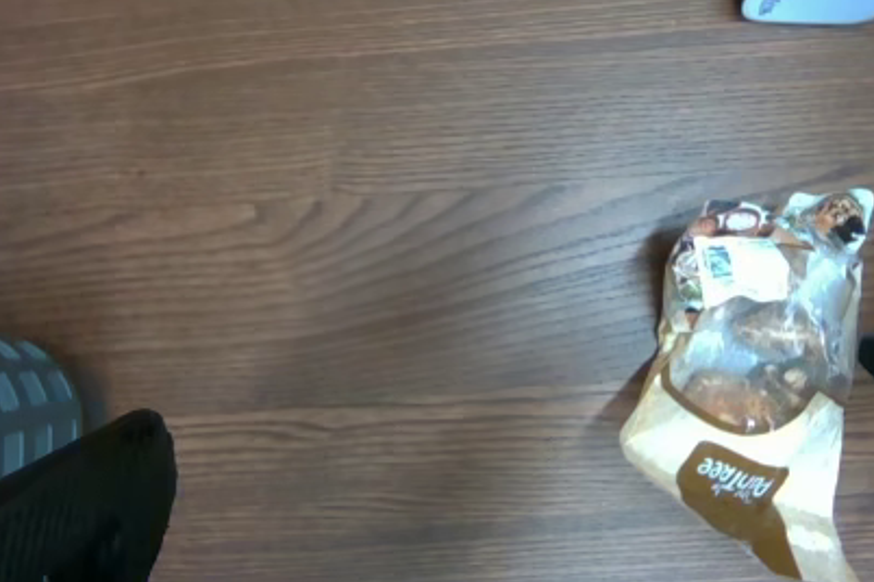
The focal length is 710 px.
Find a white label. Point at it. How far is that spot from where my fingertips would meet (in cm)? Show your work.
Where the fingertips would meet: at (528, 455), depth ≈ 9.5 cm
White label: at (742, 266), depth ≈ 33.9 cm
Ahead = object depth − fingertip depth = 33.9 − 9.5 = 24.4 cm
Right of the fingertips ≈ 10.0 cm
Down from the fingertips ≈ -0.5 cm
Total distance = √(ahead² + right² + down²) = √(24.4² + 10.0² + (-0.5)²) = 26.4 cm
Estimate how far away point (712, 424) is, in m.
0.33
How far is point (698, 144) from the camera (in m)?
0.43
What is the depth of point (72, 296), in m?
0.42
